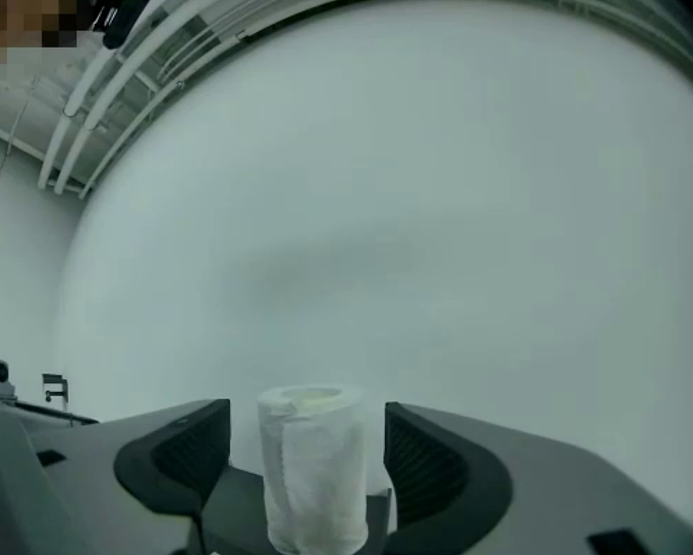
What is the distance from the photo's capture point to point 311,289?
0.209 meters

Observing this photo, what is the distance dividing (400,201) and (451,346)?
148mm

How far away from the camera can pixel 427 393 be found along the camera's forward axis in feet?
0.513

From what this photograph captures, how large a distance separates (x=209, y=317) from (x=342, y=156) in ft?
0.882

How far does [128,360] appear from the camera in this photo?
0.795ft

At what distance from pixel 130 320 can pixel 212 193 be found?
0.299 metres

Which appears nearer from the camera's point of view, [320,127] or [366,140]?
[366,140]

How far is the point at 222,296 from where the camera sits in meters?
0.232

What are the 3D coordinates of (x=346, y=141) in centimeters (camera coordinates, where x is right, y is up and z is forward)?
(0.5, 18.7, 26.9)

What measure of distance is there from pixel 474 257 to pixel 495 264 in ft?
0.067

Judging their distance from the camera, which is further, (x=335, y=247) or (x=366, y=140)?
(x=366, y=140)

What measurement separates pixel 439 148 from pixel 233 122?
1.480 feet

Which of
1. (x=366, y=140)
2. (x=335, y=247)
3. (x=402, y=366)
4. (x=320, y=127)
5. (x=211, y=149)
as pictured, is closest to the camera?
(x=402, y=366)

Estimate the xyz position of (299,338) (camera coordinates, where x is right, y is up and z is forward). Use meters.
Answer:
(-0.045, -0.059, 0.194)

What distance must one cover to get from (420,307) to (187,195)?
0.448m

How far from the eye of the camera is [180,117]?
1.951 ft

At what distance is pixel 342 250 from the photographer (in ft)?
0.707

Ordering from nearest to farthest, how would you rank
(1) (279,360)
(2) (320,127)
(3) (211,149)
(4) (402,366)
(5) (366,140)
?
(4) (402,366), (1) (279,360), (5) (366,140), (2) (320,127), (3) (211,149)

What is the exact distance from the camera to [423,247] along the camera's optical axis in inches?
7.81

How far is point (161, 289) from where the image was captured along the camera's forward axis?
270mm

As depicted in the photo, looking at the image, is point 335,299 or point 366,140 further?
point 366,140

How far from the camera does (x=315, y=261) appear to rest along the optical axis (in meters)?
0.218

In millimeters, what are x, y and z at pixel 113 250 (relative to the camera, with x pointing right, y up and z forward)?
(-681, 104, 400)
